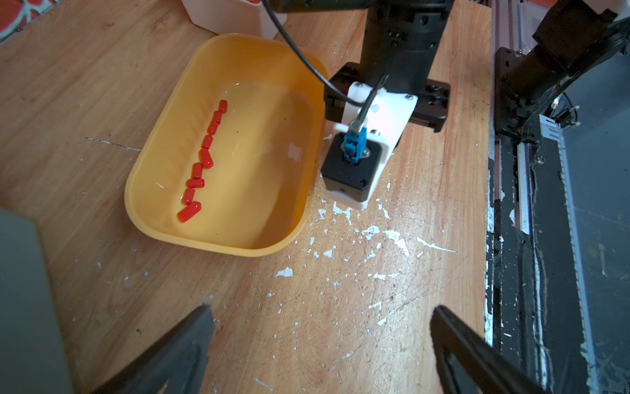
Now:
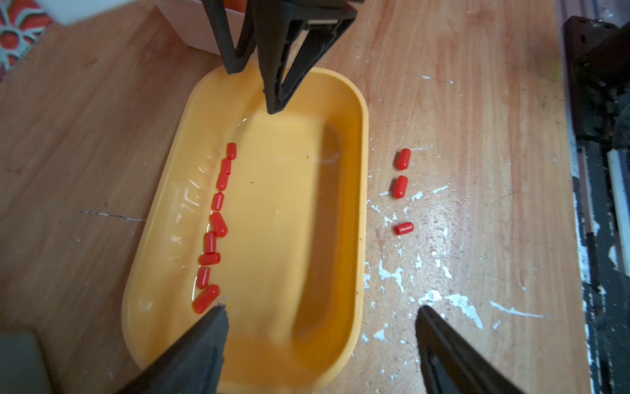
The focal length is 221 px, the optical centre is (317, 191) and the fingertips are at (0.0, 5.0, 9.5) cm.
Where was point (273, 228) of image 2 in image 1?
[251, 167]
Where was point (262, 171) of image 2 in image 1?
[247, 125]
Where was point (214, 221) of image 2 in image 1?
[202, 156]
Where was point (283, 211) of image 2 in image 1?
[261, 156]
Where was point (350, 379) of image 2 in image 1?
[301, 283]
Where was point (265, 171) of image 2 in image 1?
[249, 124]
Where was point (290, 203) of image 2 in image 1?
[267, 151]
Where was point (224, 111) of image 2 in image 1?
[221, 74]
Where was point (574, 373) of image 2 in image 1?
[473, 293]
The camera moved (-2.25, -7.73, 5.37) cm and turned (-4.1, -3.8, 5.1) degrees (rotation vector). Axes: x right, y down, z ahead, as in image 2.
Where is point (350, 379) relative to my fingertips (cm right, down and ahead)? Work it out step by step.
In image 1: (301, 283)
Lens distortion: small
With the camera's turn undone = (301, 283) rotated by (4.1, 3.8, -5.1) degrees = (323, 265)
Parallax in y = 265 − 379 = -114 px
Pixels from centre = 265 − 191 = 74 px
Depth = (focal length × move down − pixels from centre × move ahead) / parallax = (221 × (-7.73) − 74 × 5.37) / (-114) = (-1708.33 − 397.38) / (-114) = -2105.71 / (-114) = 18.5 cm
Right of the camera ≈ 2.7 cm
Down from the camera ≈ 14.7 cm
Offset = (right, down, depth) − fingertips = (2.7, 14.7, 18.5) − (0.0, 5.0, 9.5) = (2.7, 9.7, 9.0) cm
Between the fingers? no
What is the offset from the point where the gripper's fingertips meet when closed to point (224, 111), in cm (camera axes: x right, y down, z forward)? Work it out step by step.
In image 1: (221, 74)
Lens distortion: small, but non-square pixels can throw off triangulation
Estimated depth ≈ 24.9 cm
Right of the camera ≈ -10.4 cm
Down from the camera ≈ -8.5 cm
Offset = (right, down, depth) − fingertips = (-10.4, -8.5, 24.9) − (0.0, 5.0, 9.5) = (-10.4, -13.5, 15.4) cm
Between the fingers? no
